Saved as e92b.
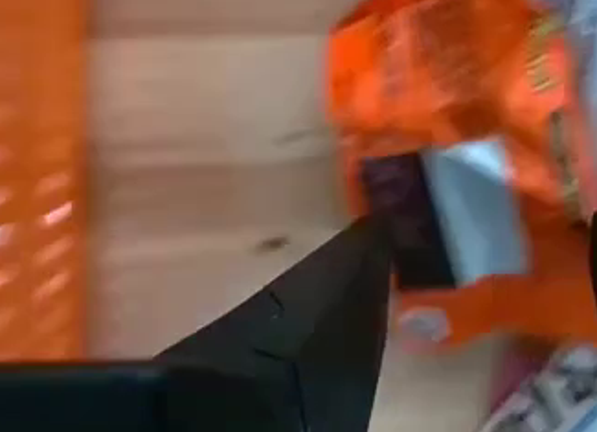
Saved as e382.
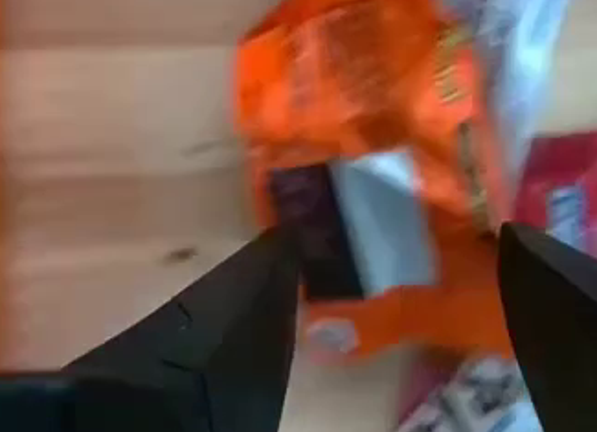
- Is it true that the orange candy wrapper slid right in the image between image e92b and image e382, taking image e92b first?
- no
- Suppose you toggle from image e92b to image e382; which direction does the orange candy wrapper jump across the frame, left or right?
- left
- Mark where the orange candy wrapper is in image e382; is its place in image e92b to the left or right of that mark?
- right
